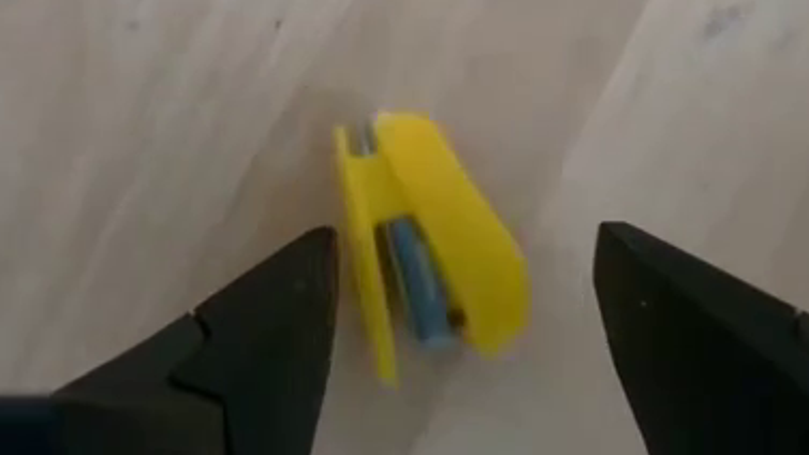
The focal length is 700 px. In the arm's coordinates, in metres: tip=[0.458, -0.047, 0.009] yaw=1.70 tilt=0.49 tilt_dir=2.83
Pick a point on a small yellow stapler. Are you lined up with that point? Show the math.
Small yellow stapler: at (430, 243)
Going straight down, the gripper lands at: (467, 250)
Offset right in the image ≈ -0.006 m
Offset up in the image ≈ 0.002 m
Image right, in the arm's axes = (cos(yaw), sin(yaw)) = (cos(1.70), sin(1.70)) = (-0.129, 0.992)
Image up, in the arm's axes = (-sin(yaw), cos(yaw)) = (-0.992, -0.129)
Move = offset right * image right + offset up * image up = -0.006 * (-0.129, 0.992) + 0.002 * (-0.992, -0.129) = (-0.001, -0.006) m
Goal = tip + move = (0.458, -0.047) + (-0.001, -0.006) = (0.457, -0.053) m
Distance to move = sqrt((-0.001)^2 + (-0.006)^2) = 0.006 m
Lined up (within 0.02 m)? 0.006 < 0.02, so yes
